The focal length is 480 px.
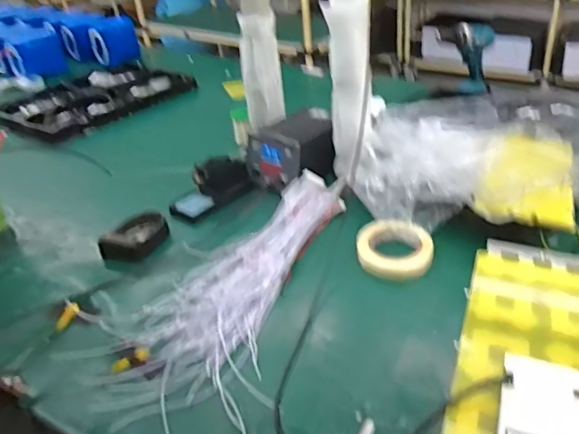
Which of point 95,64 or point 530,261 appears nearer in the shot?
point 530,261

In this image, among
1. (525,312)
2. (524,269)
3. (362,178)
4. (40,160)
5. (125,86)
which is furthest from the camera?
(125,86)

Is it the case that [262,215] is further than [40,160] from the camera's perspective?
No

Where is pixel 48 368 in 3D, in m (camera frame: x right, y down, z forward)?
(-0.273, 0.171, 0.632)

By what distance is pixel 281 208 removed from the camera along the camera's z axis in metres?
0.841

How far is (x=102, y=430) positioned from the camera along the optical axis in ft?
1.844

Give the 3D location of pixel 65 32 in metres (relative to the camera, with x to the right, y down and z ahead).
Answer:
(-0.757, -0.647, 1.720)

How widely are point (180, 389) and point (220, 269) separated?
0.196 meters

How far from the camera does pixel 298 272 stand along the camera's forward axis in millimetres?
731

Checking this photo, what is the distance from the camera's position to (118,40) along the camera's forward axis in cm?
168.7

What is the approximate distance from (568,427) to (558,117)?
72.8cm

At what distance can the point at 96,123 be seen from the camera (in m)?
1.331

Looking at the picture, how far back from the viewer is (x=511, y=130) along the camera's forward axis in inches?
30.72

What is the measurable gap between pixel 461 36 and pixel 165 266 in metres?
0.834

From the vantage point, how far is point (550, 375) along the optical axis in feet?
1.231

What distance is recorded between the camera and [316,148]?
0.884m

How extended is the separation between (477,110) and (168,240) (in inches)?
24.68

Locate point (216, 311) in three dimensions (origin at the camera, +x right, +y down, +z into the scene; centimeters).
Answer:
(-8.9, 11.9, 66.3)

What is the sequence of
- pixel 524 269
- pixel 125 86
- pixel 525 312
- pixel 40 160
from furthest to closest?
pixel 125 86 → pixel 40 160 → pixel 524 269 → pixel 525 312

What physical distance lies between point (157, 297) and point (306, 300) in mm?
201

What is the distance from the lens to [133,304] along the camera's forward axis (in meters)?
0.707

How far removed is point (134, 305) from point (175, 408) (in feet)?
0.583

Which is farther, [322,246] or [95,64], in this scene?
[95,64]
